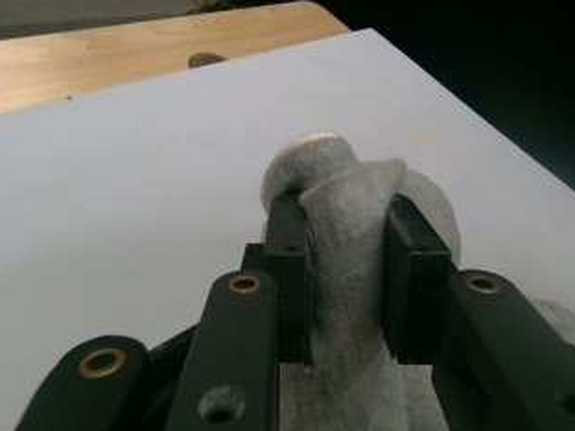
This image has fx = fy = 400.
Prompt: The surface at (391, 120) vs the surface at (494, 104): is the first one nearer the camera? Yes or no?
Response: Yes.

Prompt: The surface at (432, 264) vs the surface at (203, 172): is the first one nearer the camera? Yes or no?
Response: Yes.

Prompt: The surface at (347, 227) vs the surface at (177, 91): is the first one nearer the camera? Yes or no?
Response: Yes.

Prompt: For this image, determine the depth of the surface at (246, 179). Round it.
Response: 0.30 metres.

Prompt: Length of the straight line joining the surface at (347, 227) and the surface at (432, 264)? Round it.
Response: 0.02 metres.

Prompt: I need the actual distance from the surface at (177, 91) to the surface at (203, 172), not the on-screen one. Round it.
Response: 0.09 metres.

Prompt: Find the real distance, not the image one, between the surface at (494, 104) and the surface at (246, 179). Round it.
Response: 0.76 metres.

